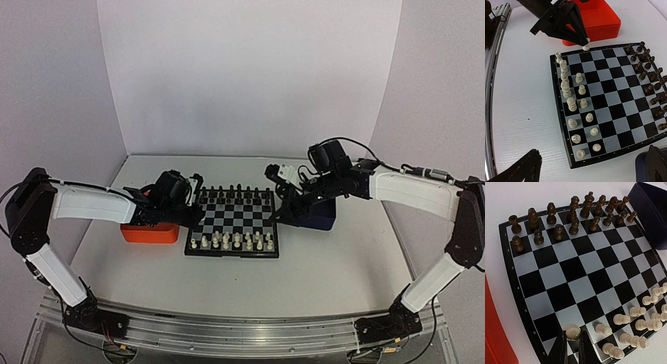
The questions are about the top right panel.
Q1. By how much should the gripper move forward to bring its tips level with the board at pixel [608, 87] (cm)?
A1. 21.3 cm more.

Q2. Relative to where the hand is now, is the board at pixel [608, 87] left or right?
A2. My answer: right.

